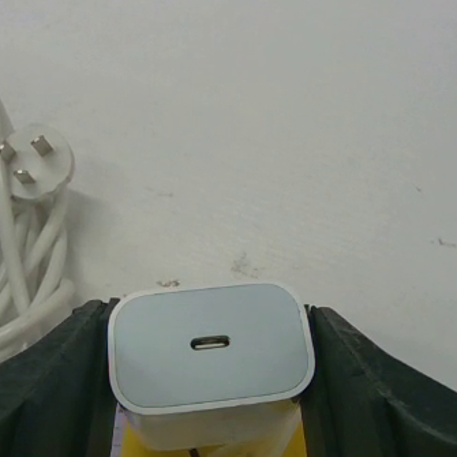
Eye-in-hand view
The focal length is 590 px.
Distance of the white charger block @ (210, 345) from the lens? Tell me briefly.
The range from the camera to the white charger block @ (210, 345) is 12.3 centimeters.

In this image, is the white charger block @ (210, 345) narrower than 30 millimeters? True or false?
false

